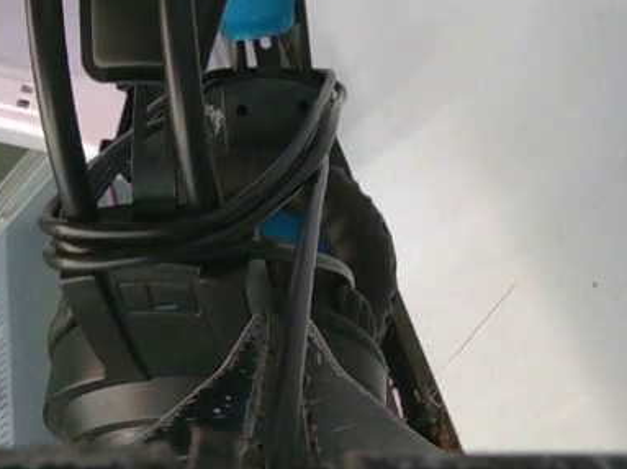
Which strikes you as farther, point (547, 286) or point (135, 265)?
point (547, 286)

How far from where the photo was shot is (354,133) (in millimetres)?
539

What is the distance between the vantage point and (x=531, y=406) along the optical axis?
39.3 centimetres

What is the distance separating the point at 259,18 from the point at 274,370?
7.44 inches

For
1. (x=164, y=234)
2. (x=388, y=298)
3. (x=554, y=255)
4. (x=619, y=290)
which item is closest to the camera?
(x=164, y=234)

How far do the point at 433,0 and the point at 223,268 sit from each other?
1.403ft

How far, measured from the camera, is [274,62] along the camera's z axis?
274mm

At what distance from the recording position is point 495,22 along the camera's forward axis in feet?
1.578

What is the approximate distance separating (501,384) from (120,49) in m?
0.327

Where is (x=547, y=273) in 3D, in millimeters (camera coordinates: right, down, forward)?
(133, 23, 408)

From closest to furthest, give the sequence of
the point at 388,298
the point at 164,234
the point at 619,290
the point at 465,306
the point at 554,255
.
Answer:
the point at 164,234 → the point at 388,298 → the point at 619,290 → the point at 554,255 → the point at 465,306

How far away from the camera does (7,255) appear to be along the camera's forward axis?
87.8cm

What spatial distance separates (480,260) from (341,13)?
26.0 cm

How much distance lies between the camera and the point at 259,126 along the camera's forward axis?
0.260m

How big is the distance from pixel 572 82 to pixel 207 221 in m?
0.349

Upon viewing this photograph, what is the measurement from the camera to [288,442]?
0.261ft

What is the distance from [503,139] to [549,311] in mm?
116

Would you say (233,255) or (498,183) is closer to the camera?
(233,255)

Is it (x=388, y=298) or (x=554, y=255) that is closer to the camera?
(x=388, y=298)

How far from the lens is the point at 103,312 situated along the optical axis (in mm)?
153

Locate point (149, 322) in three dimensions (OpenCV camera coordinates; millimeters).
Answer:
(-37, 20, 156)

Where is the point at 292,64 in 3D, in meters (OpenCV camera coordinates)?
(-0.009, -0.067, 0.279)

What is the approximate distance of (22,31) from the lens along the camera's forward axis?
0.752 meters
